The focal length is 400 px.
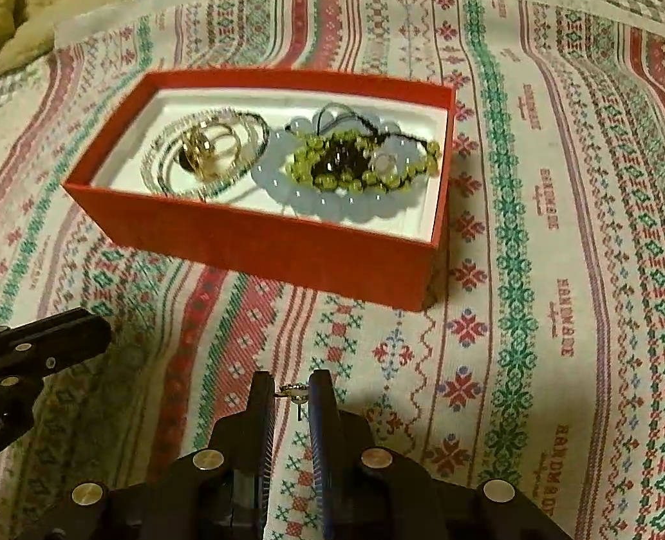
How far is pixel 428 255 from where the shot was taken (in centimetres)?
13.6

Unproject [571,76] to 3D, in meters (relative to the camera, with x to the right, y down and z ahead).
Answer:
(0.181, -0.143, 0.230)

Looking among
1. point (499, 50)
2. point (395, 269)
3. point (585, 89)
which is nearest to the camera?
point (395, 269)

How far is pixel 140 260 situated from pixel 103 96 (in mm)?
212

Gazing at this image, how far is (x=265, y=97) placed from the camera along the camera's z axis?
19.7 centimetres

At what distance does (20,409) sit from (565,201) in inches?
10.23

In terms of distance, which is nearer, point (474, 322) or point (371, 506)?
point (371, 506)

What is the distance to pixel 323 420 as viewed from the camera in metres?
0.090

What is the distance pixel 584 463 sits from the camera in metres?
0.133

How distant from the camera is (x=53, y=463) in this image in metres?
0.152

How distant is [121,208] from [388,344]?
0.459 feet

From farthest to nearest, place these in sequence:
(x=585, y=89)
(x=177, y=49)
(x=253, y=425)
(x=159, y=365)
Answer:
(x=177, y=49), (x=585, y=89), (x=159, y=365), (x=253, y=425)

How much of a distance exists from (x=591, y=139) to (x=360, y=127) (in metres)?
0.158

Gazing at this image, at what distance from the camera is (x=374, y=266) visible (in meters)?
0.153

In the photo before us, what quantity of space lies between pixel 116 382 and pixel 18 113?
0.430 m

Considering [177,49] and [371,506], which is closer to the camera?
[371,506]

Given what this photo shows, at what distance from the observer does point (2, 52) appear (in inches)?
14.66

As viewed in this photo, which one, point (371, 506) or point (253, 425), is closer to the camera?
point (371, 506)

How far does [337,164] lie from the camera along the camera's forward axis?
0.542ft

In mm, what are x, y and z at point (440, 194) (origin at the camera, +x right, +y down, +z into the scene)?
(41, -29, 146)

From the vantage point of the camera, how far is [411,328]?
0.175 m

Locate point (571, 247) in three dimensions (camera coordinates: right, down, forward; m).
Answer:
(0.126, -0.012, 0.181)

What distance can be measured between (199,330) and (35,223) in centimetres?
17.4
